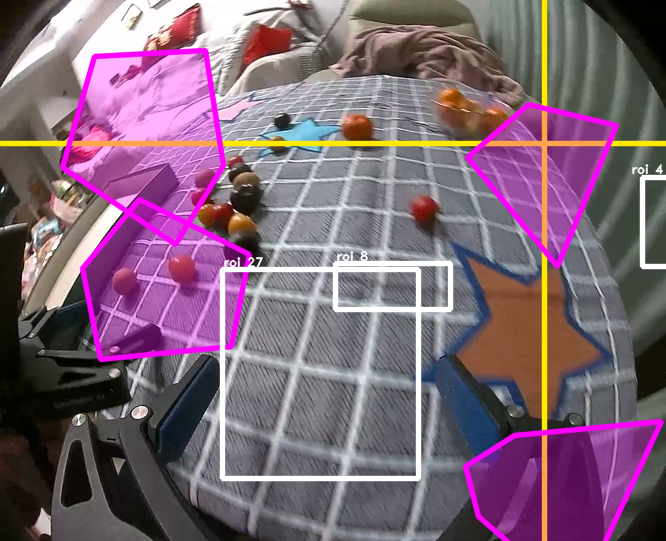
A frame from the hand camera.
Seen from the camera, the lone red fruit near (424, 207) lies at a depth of 17.2 centimetres.
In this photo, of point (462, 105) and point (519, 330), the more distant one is point (462, 105).
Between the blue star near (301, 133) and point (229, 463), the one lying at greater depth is the blue star near (301, 133).
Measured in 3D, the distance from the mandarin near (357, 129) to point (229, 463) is 32.0 centimetres.
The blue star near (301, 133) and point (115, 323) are 32.2 centimetres apart.
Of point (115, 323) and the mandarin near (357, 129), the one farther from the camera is the mandarin near (357, 129).
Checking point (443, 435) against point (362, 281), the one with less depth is point (443, 435).
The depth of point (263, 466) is 10.7 centimetres.
